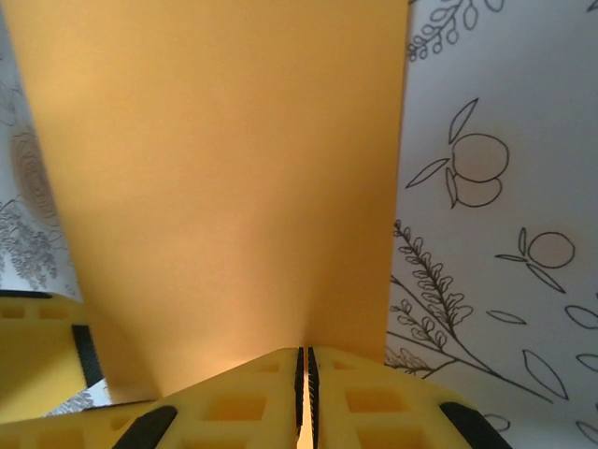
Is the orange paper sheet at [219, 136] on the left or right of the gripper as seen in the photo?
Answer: left
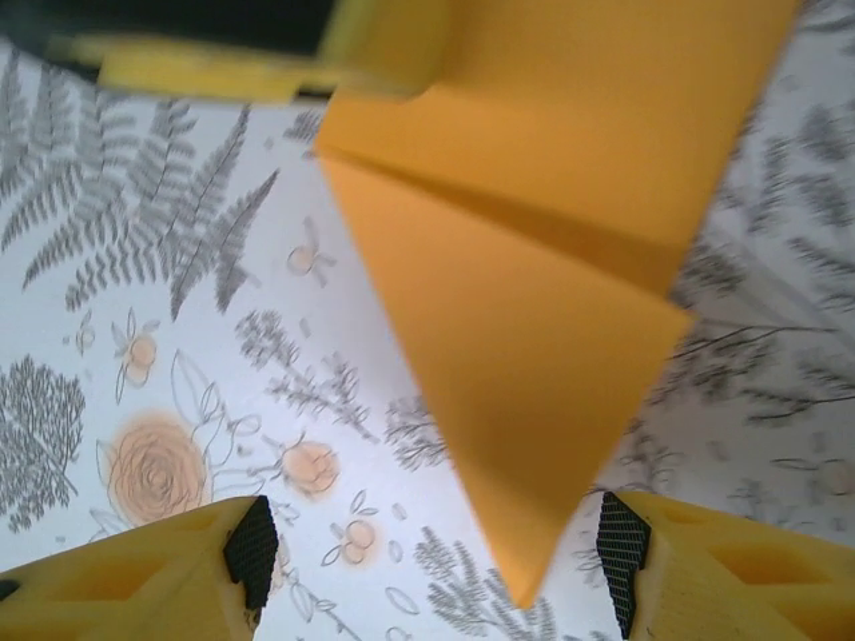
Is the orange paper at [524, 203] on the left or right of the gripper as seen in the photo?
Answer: right
